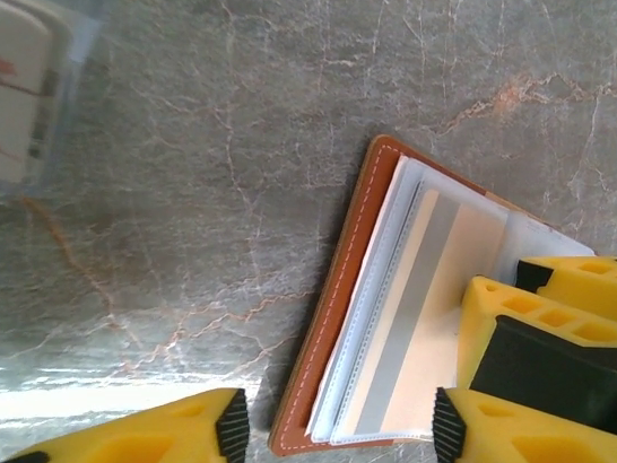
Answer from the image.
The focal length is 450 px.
Would the tan credit card at pixel (431, 312) be on the left or right hand side of a person facing the camera head-on? Format: JSON
Answer:
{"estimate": "left"}
Turn the picture a quarter turn clockwise: would the tan credit card at pixel (431, 312) be above or below the pale pinkish-white card at pixel (7, 96)? Format: JSON
Answer:
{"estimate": "below"}
If pixel size alone were used to judge real size, would that method underestimate or overestimate the pale pinkish-white card at pixel (7, 96) relative to the tan credit card at pixel (431, 312)? Format: JSON
Answer:
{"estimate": "overestimate"}
